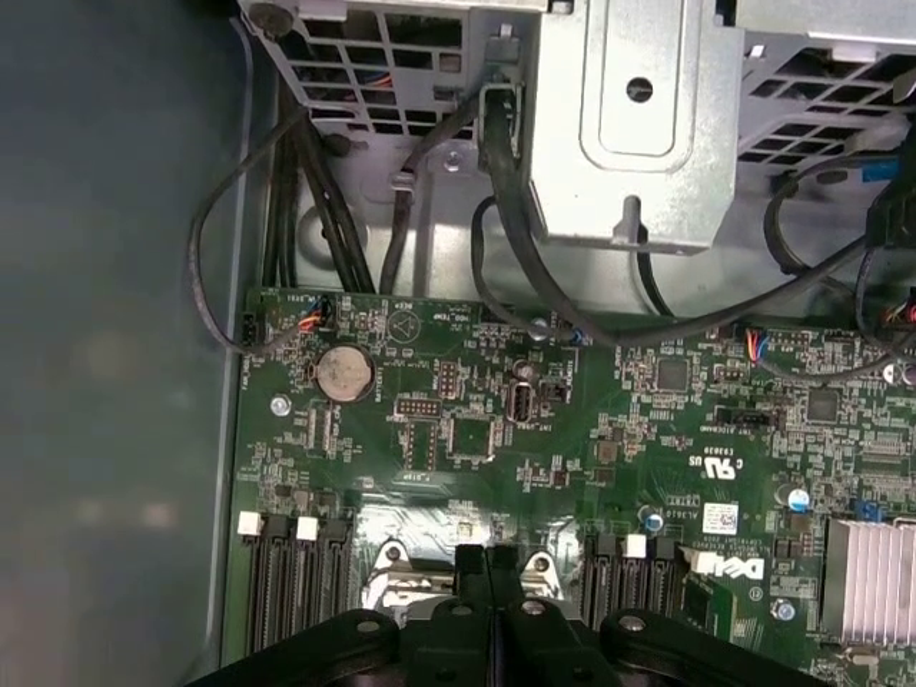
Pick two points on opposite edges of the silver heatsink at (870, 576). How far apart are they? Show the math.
Real size ≈ 4.4 cm
Edge pixels: (868, 642), (872, 522)
Apparent size = √((872 - 868)² + (642 - 522)²) = 120 px
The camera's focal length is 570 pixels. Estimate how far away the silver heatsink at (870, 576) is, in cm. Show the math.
Distance from the camera = focal length × real size / apparent size = 570 × 4.4 / 120 = 20.9 cm
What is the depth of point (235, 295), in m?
0.207
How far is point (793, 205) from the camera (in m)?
0.228
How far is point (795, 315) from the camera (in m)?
0.226
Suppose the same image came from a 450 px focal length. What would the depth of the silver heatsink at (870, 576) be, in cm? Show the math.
Distance from the camera = focal length × real size / apparent size = 450 × 4.4 / 120 = 16.5 cm
